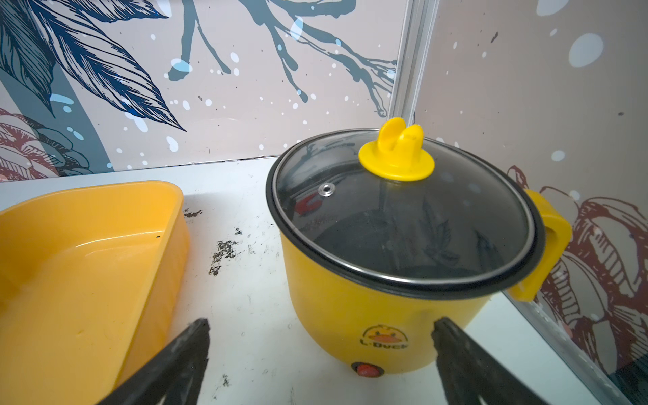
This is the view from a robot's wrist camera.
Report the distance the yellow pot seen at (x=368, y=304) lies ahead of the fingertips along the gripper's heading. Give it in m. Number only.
0.018

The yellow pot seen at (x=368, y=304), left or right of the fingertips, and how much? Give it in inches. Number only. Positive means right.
0.9

